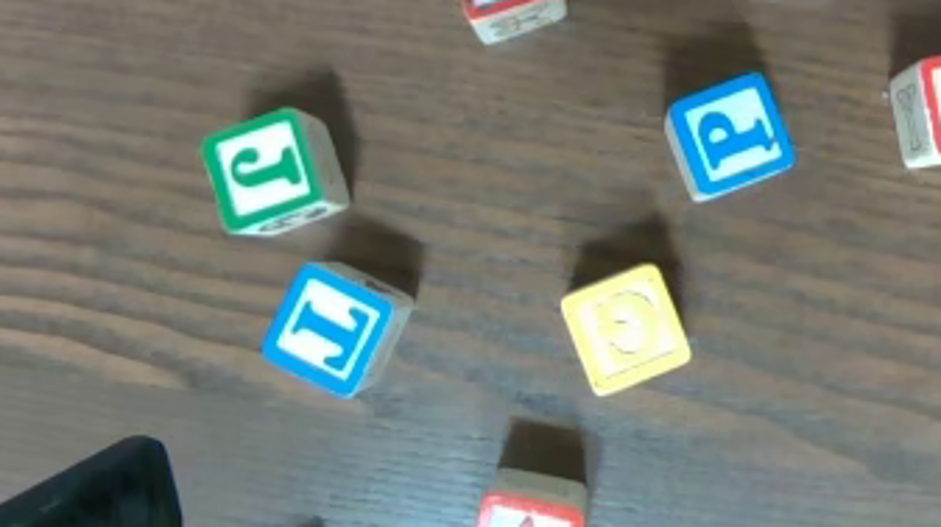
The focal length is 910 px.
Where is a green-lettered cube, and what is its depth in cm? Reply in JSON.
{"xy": [272, 154], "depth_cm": 26.6}
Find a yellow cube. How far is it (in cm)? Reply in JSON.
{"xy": [618, 310], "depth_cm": 26.2}
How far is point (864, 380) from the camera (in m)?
0.289
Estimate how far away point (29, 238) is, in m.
0.295
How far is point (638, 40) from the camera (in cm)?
30.0
